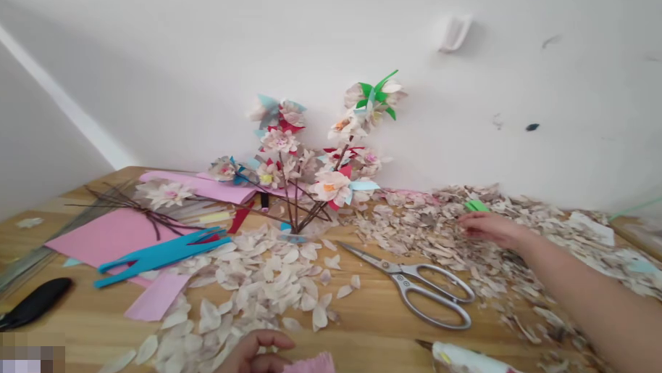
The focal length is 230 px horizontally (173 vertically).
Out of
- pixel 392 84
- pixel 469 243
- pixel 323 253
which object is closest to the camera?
pixel 392 84

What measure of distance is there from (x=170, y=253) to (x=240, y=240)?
0.094 m

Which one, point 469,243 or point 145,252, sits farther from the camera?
point 469,243

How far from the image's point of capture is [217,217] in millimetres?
459

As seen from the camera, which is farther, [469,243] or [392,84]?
[469,243]

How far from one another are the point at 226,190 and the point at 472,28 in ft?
1.921

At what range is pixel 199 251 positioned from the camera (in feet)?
1.234

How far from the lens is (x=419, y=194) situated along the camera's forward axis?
1.869 ft

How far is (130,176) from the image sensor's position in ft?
1.843

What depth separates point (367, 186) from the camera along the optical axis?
354 mm

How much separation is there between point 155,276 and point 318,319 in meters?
0.228

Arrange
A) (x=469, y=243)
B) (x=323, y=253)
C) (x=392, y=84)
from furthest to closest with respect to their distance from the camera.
(x=469, y=243) > (x=323, y=253) > (x=392, y=84)

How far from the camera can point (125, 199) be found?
0.475 m

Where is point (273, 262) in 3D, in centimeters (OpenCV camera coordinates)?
(-8.5, 15.0, 38.2)

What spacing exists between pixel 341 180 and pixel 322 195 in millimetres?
46

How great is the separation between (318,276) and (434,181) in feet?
1.282

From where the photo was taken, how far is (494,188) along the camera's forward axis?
0.543 metres

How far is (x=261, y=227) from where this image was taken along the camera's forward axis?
0.442m

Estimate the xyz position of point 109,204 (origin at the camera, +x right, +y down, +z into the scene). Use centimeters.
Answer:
(-41.4, 4.1, 47.3)

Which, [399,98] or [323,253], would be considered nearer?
[399,98]

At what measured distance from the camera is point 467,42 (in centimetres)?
32.3

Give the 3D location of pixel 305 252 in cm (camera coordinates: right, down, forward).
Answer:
(-3.8, 13.8, 39.7)

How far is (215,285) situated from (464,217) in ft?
1.419
